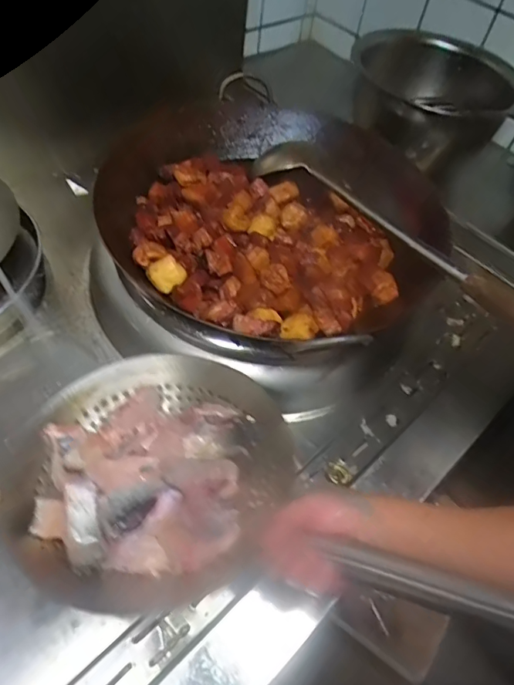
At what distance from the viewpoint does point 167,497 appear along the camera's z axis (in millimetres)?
474

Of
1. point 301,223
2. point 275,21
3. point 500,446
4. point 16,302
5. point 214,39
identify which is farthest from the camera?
point 275,21

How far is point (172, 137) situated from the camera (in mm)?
723

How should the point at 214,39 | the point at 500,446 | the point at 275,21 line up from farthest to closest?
1. the point at 275,21
2. the point at 214,39
3. the point at 500,446

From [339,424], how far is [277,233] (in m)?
0.274

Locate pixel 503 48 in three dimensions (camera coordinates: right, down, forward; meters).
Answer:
(0.435, -0.518, 0.843)

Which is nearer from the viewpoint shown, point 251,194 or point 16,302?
point 16,302

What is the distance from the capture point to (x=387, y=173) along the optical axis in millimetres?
722

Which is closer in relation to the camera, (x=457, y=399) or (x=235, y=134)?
(x=457, y=399)

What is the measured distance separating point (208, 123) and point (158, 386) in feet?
1.412

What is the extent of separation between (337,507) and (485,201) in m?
0.732

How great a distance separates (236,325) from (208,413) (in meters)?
0.109

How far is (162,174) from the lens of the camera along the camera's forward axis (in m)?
0.710

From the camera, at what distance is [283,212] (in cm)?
69.3

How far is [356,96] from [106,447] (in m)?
0.675

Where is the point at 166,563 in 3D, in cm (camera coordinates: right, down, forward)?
(-8.9, 21.8, 47.1)

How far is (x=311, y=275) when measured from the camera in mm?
632

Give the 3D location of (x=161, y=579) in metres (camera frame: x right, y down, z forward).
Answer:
(-0.093, 0.231, 0.465)

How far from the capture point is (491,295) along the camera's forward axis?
0.543m

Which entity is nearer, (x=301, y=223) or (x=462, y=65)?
(x=301, y=223)

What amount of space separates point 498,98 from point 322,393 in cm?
58.4

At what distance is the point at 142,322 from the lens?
0.626 m

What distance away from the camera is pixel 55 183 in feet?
2.778
